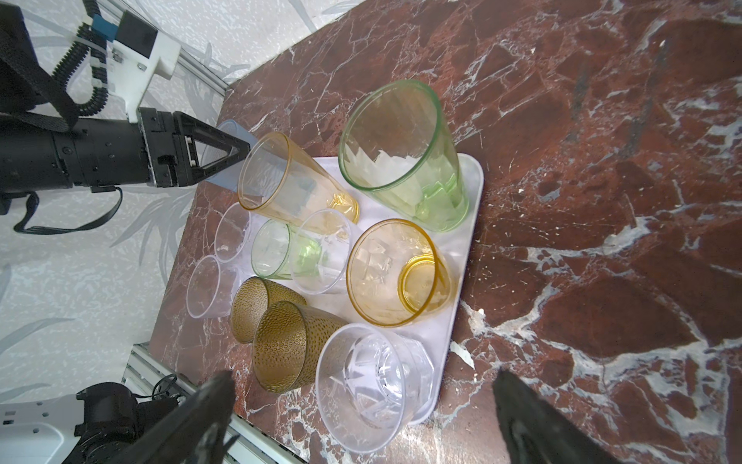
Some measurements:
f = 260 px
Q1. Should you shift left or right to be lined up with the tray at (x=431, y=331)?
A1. Right

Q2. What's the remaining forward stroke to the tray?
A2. About 13.6 cm

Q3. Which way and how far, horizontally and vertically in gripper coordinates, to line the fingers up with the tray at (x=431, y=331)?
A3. Right by 7.0 cm / down by 11.5 cm

